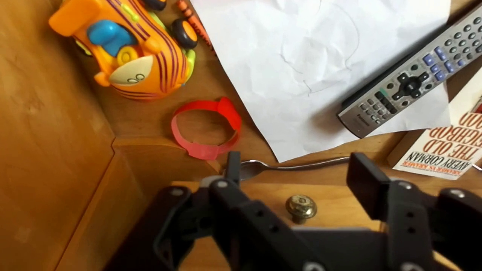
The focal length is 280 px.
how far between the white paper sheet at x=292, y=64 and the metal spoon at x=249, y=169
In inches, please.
6.9
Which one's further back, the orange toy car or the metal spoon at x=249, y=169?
metal spoon
